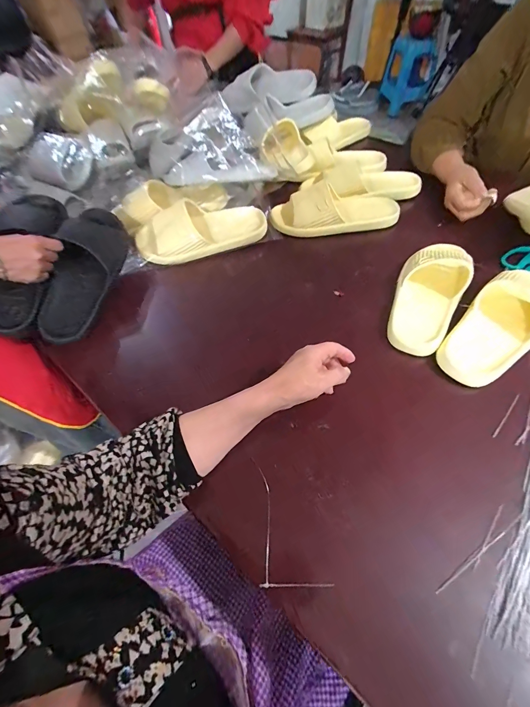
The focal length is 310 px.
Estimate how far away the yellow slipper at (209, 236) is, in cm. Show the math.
Edge pixels: (136, 247), (263, 213)
Physical size parallel to the image plane ≈ 26.8 cm
Apparent size = sqrt((263 - 136)^2 + (247 - 213)^2) = 131 px
Depth = focal length * physical size / apparent size = 310 * 26.8 / 131 = 63.4 cm
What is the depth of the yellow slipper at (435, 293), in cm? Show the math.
Edge pixels: (451, 244), (400, 351)
Physical size parallel to the image plane ≈ 19.1 cm
Apparent size = sqrt((451 - 400)^2 + (351 - 244)^2) = 119 px
Depth = focal length * physical size / apparent size = 310 * 19.1 / 119 = 49.8 cm
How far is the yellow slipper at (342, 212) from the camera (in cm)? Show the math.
Edge pixels: (269, 217), (398, 203)
Physical size parallel to the image plane ≈ 27.3 cm
Apparent size = sqrt((398 - 269)^2 + (217 - 203)^2) = 130 px
Depth = focal length * physical size / apparent size = 310 * 27.3 / 130 = 65.1 cm
